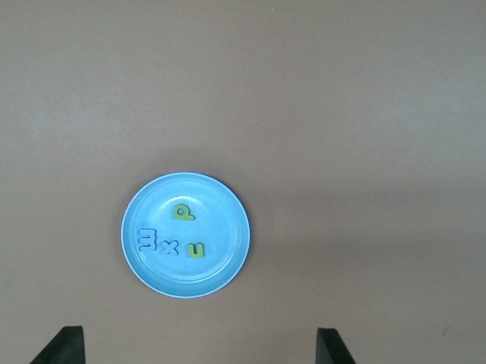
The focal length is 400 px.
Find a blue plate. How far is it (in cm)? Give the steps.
Position in the image: (186, 233)
Opposite edges: (121, 235), (249, 235)
Apparent span = 249 - 121 = 128 px
Real span ≈ 19.9 cm
Depth = focal length × real span / apparent span = 400 × 19.9 / 128 = 62.2 cm
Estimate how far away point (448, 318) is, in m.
0.664
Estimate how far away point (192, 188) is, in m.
0.621
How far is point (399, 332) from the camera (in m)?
0.665
